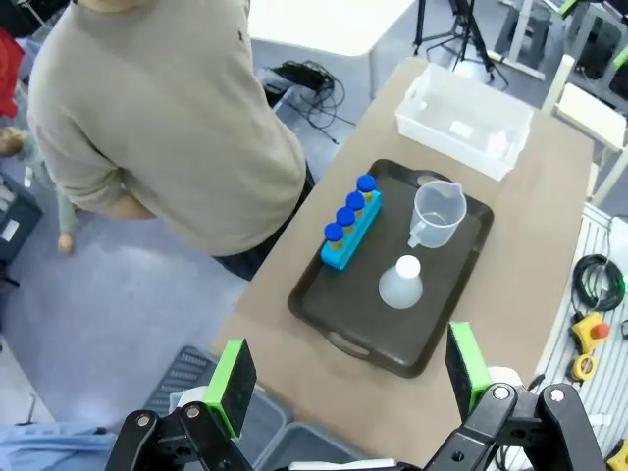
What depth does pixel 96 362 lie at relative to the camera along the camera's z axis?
1626mm

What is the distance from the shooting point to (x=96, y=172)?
481 mm

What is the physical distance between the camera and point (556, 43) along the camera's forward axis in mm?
2030

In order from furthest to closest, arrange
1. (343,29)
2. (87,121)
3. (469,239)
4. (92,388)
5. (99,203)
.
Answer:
(92,388), (343,29), (469,239), (99,203), (87,121)

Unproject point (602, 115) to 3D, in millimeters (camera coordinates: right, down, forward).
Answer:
(1121, -493, 1006)

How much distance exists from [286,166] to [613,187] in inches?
80.59

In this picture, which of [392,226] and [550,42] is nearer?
[392,226]

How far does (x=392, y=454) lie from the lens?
0.562 metres

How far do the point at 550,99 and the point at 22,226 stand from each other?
3.220m

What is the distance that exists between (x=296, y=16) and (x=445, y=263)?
97.7cm

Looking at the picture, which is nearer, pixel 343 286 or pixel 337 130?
pixel 343 286

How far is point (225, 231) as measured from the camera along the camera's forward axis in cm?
75.3

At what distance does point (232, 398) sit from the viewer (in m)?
0.113

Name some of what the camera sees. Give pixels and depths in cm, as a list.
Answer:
- blue rack [352,240]: 67.2 cm

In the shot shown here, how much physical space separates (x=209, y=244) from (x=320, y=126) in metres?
1.409

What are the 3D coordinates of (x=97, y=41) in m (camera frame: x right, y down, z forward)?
(-0.280, -0.255, 0.343)

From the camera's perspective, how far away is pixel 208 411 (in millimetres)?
93

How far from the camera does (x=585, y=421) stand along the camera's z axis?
6.6 cm
